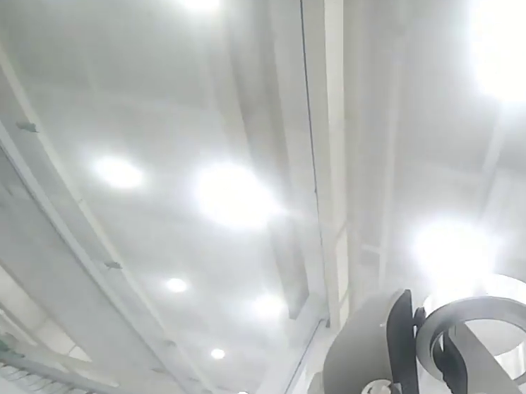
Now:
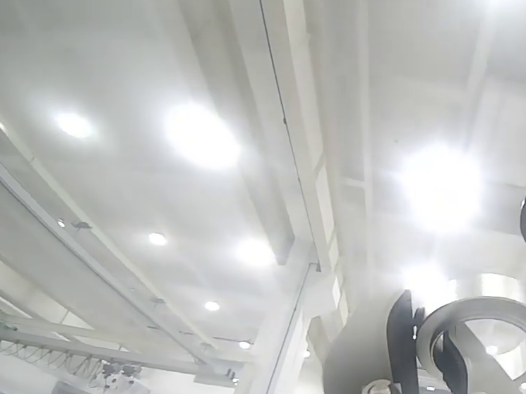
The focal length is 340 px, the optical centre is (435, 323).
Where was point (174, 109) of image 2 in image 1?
[214, 169]
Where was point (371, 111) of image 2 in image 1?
[393, 188]
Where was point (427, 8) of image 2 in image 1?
[449, 107]
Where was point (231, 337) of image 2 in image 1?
[231, 387]
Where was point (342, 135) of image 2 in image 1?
[365, 206]
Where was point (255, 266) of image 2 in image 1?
[266, 319]
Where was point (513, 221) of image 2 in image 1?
hidden
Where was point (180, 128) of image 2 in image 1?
[219, 189]
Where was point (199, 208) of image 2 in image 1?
[224, 260]
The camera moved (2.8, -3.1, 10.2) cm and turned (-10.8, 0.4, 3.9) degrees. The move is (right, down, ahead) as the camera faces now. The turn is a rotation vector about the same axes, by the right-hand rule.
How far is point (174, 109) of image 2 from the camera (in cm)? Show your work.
In image 1: (214, 169)
Lens distortion: too large to triangulate
Estimated depth ≈ 385.2 cm
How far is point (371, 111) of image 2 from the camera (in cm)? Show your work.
In image 1: (393, 188)
Lens distortion: small
With the camera's turn undone = (393, 188) rotated by (10.8, -0.4, -3.9) degrees = (374, 110)
Parallax in x = 374 - 371 = 3 px, too small to triangulate
Estimated depth ≈ 464.2 cm
